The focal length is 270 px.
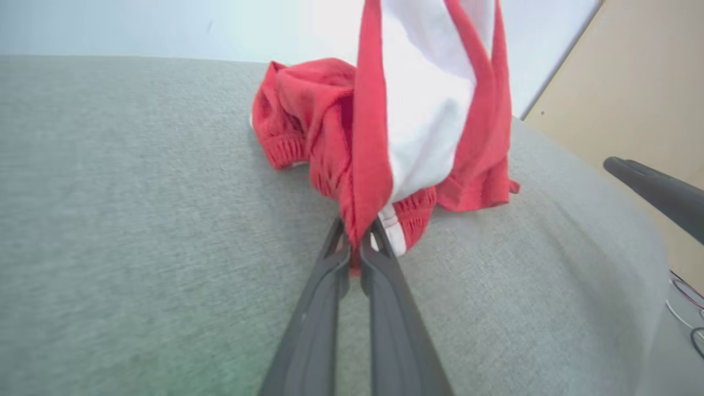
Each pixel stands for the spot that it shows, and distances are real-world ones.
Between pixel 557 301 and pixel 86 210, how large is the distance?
0.916ft

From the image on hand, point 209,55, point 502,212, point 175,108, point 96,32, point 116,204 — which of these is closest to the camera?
point 116,204

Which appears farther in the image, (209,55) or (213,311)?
(209,55)

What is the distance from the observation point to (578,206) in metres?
0.29

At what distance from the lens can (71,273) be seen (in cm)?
9.9

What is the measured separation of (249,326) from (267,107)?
0.14 metres

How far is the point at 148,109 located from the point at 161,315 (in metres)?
0.15

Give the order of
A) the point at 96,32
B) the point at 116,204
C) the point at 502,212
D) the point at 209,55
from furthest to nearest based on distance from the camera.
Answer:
the point at 209,55
the point at 96,32
the point at 502,212
the point at 116,204

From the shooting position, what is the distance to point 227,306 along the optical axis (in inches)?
4.36

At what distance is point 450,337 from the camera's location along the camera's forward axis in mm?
138

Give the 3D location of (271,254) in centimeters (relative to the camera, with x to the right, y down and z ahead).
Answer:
(-3.9, 2.1, 13.2)

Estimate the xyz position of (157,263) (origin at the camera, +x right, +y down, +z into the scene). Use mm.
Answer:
(-83, 22, 112)

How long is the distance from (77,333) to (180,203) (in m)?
0.07

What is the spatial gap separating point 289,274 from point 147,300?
0.06 meters

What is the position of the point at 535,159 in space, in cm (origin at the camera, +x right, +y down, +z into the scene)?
(23.6, -6.7, 34.0)

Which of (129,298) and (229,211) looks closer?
(129,298)

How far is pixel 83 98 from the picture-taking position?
0.558ft

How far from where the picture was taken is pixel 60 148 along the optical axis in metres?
0.14

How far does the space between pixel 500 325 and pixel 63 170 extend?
9.74 inches

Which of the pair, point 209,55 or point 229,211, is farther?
point 209,55

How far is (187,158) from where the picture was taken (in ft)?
0.51

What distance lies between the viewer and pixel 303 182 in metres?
0.17

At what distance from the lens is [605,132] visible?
0.88 metres
